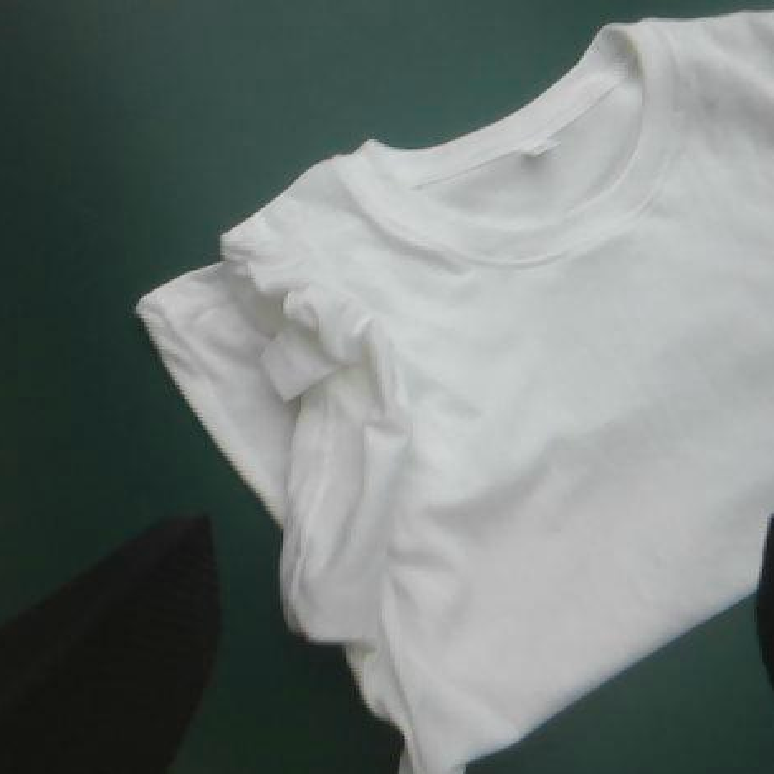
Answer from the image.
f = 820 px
do i go right to grab the T-shirt at pixel (521,367)? Format: JSON Answer: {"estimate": true}
Can you tell how far the T-shirt at pixel (521,367) is from the camera? (Unit: mm) Format: JSON Answer: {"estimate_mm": 397}
